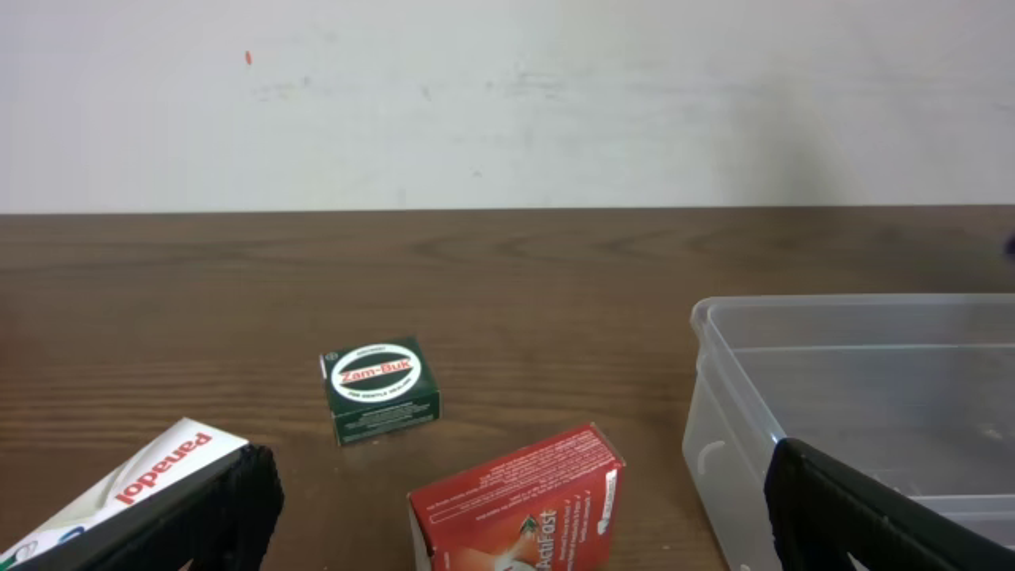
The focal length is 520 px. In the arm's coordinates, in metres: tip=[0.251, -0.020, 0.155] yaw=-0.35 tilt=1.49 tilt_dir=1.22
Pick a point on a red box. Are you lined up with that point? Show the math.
Red box: at (516, 516)
Where the gripper would land if lowered straight down: below the picture
Offset right in the picture ≈ 0.007 m
Offset up in the picture ≈ 0.058 m
Picture right, in the arm's axes = (cos(yaw), sin(yaw)) = (cos(-0.35), sin(-0.35)) = (0.939, -0.343)
Picture up, in the arm's axes = (-sin(yaw), cos(yaw)) = (0.343, 0.939)
Move = offset right × picture right + offset up × picture up = 0.007 × (0.939, -0.343) + 0.058 × (0.343, 0.939) = (0.026, 0.052) m
New position = tip + move = (0.251, -0.020) + (0.026, 0.052) = (0.277, 0.032) m
Length of the move = √(0.026² + 0.052²) = 0.058 m
Lined up (within 0.02 m)? 0.058 ≥ 0.02, so no
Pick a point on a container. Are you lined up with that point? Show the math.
Container: at (873, 375)
Where the gripper would land if lowered straight down: below the picture
Offset right in the picture ≈ 0.218 m
Offset up in the picture ≈ 0.168 m
Picture right, in the arm's axes = (cos(yaw), sin(yaw)) = (cos(-0.35), sin(-0.35)) = (0.939, -0.343)
Picture up, in the arm's axes = (-sin(yaw), cos(yaw)) = (0.343, 0.939)
Move = offset right × picture right + offset up × picture up = 0.218 × (0.939, -0.343) + 0.168 × (0.343, 0.939) = (0.262, 0.083) m
New position = tip + move = (0.251, -0.020) + (0.262, 0.083) = (0.513, 0.063) m
Length of the move = √(0.262² + 0.083²) = 0.275 m
Lined up (within 0.02 m)? 0.275 ≥ 0.02, so no
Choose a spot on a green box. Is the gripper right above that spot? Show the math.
Green box: at (383, 390)
Where the gripper would land if lowered straight down: below the picture
Offset right in the picture ≈ -0.072 m
Offset up in the picture ≈ 0.172 m
Picture right, in the arm's axes = (cos(yaw), sin(yaw)) = (cos(-0.35), sin(-0.35)) = (0.939, -0.343)
Picture up, in the arm's axes = (-sin(yaw), cos(yaw)) = (0.343, 0.939)
Move = offset right × picture right + offset up × picture up = -0.072 × (0.939, -0.343) + 0.172 × (0.343, 0.939) = (-0.009, 0.186) m
New position = tip + move = (0.251, -0.020) + (-0.009, 0.186) = (0.242, 0.166) m
Length of the move = √((-0.009)² + 0.186²) = 0.186 m
Lined up (within 0.02 m)? 0.186 ≥ 0.02, so no
